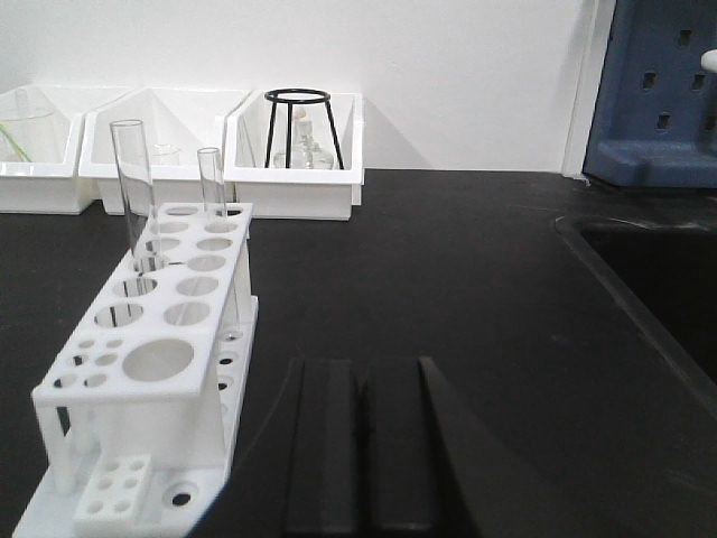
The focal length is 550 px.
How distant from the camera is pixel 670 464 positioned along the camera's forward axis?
333mm

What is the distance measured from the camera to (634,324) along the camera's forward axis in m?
0.472

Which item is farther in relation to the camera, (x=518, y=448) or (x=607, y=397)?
(x=607, y=397)

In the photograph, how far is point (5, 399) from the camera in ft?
1.212

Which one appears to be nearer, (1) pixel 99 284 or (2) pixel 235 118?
(1) pixel 99 284

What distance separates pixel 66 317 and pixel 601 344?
0.434m

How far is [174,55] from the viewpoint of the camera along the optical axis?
0.783 m

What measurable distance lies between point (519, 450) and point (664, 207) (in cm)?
51.6

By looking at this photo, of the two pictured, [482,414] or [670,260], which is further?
[670,260]

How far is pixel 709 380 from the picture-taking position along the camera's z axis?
0.406 m

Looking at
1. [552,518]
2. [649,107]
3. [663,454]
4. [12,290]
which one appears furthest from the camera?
[649,107]

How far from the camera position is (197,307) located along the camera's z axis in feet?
0.975

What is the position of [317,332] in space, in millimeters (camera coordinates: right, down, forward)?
(-32, 67, 448)

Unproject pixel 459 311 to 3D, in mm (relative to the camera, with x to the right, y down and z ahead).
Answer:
(90, 53, 484)

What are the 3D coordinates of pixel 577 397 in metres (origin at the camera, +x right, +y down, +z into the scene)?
(0.153, 0.102, 0.386)

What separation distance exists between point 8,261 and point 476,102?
627 mm

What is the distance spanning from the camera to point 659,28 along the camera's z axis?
0.747 meters

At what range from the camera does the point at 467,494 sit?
2.67 inches

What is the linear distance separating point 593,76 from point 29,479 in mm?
801

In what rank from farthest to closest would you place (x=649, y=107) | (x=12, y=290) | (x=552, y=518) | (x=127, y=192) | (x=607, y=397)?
1. (x=649, y=107)
2. (x=12, y=290)
3. (x=607, y=397)
4. (x=127, y=192)
5. (x=552, y=518)

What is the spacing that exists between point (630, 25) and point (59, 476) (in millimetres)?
807

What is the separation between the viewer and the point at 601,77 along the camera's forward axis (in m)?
0.790

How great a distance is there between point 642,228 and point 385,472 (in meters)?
0.684
